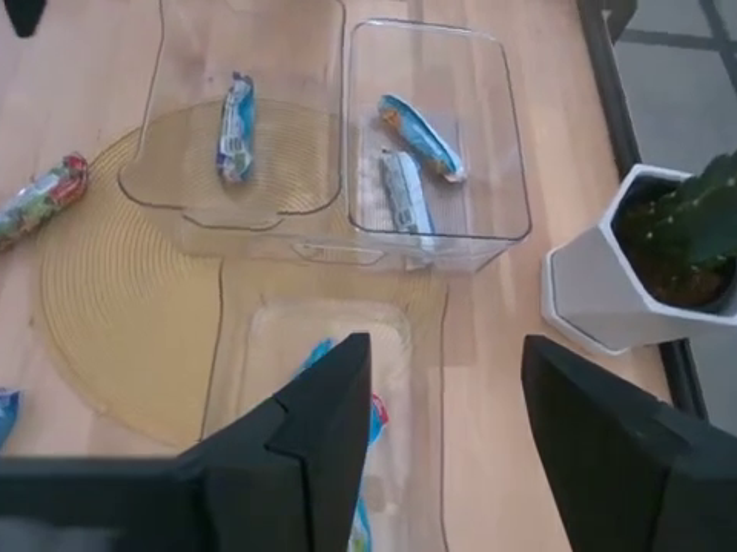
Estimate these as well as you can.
distance point (9, 451) to point (720, 132) (m): 2.213
3D dist point (430, 85) to point (267, 201) (m): 0.246
point (267, 201) camera range (m): 0.508
point (172, 32) z-depth (m): 0.579
closest between point (482, 216) and point (9, 451): point (9, 451)
larger camera distance point (292, 160) or point (720, 132): point (720, 132)
